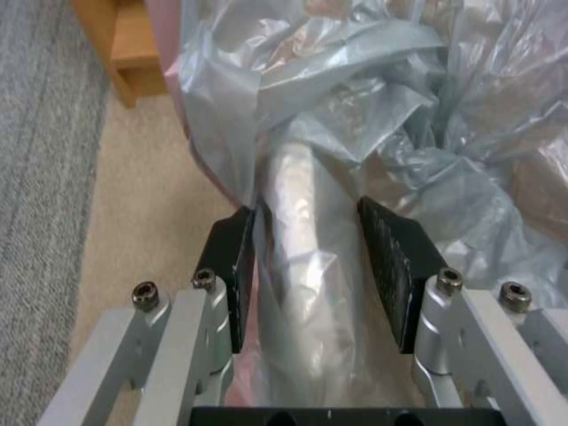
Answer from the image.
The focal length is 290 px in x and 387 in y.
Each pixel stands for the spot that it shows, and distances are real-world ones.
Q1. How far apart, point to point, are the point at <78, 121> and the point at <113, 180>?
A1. 0.106m.

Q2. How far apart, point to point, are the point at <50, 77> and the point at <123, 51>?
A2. 0.179m.

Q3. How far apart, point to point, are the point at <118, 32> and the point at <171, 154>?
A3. 0.138m.

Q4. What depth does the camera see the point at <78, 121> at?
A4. 0.431m.

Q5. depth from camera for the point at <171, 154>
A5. 0.410m.

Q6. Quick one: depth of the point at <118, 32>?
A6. 0.387m.

